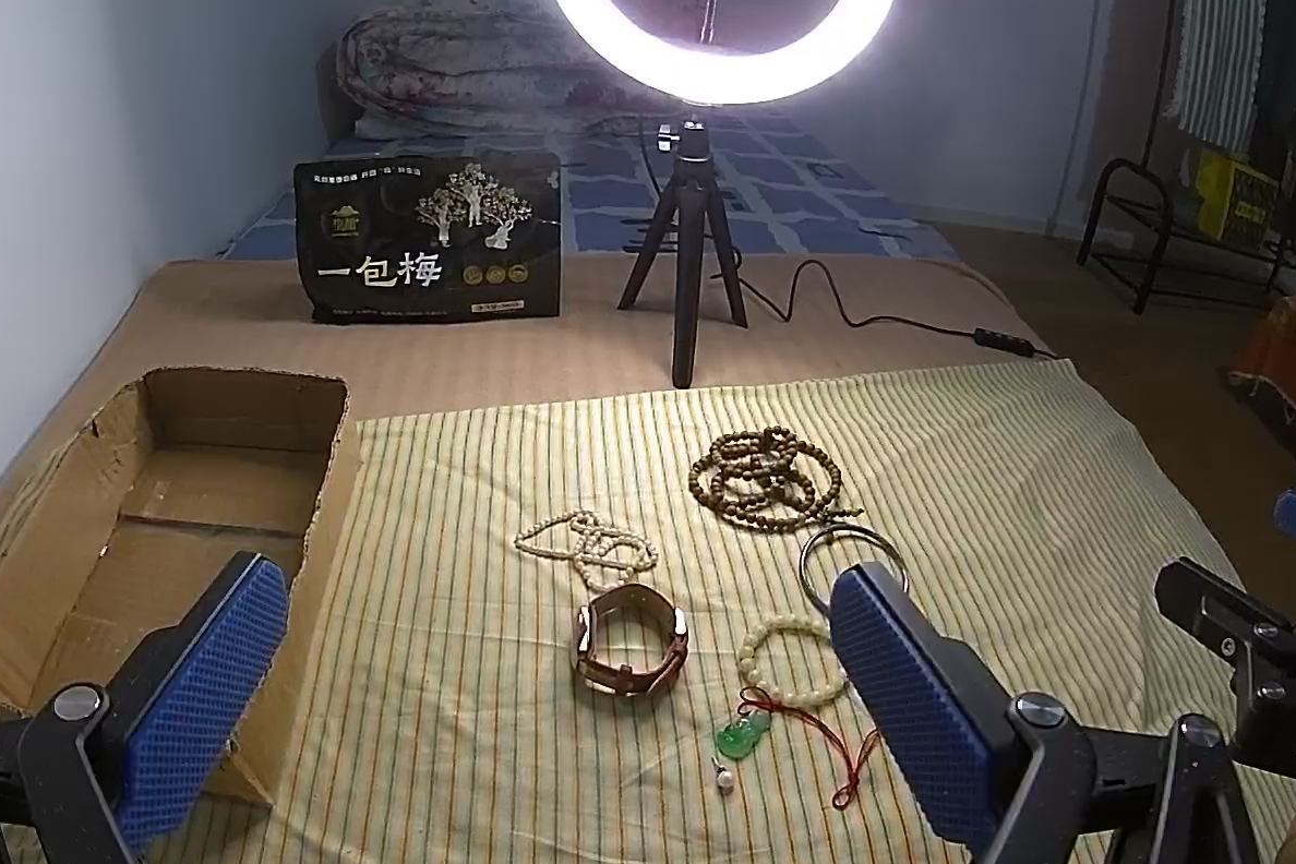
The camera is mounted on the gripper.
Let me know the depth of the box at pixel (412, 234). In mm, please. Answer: 553mm.
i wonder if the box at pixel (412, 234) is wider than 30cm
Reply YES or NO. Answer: NO.
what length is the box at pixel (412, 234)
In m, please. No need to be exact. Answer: 0.23m.
